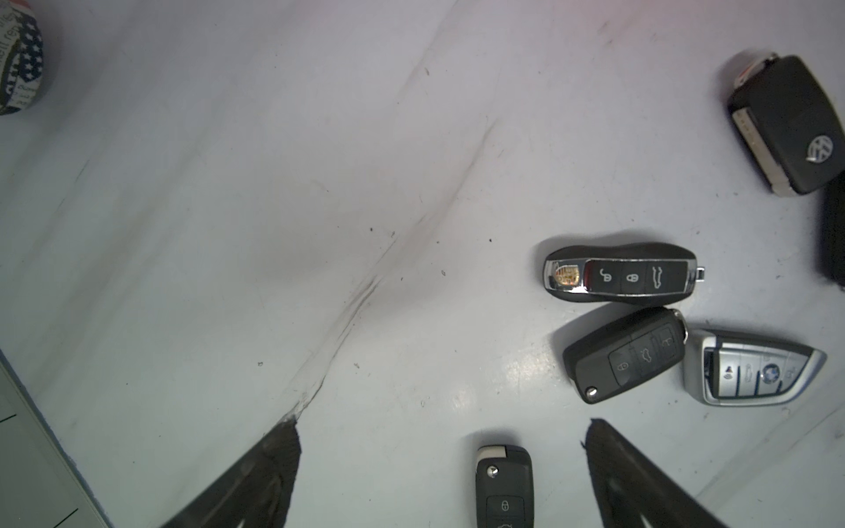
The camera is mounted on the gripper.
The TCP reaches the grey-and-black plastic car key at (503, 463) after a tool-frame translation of 3.9 cm to the right, 8.2 cm down and 4.0 cm forward.
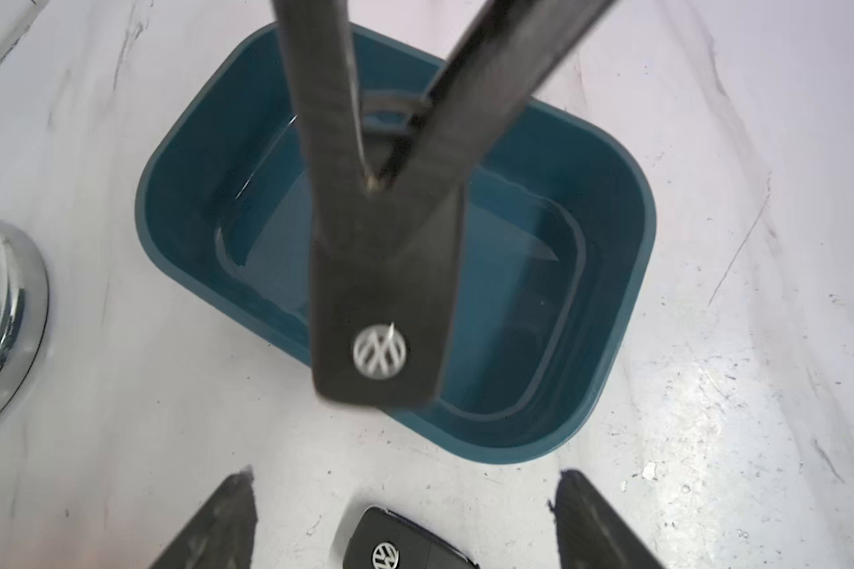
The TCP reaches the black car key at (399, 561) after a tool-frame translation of 0.3 cm to the right, 13.2 cm down and 5.9 cm forward.
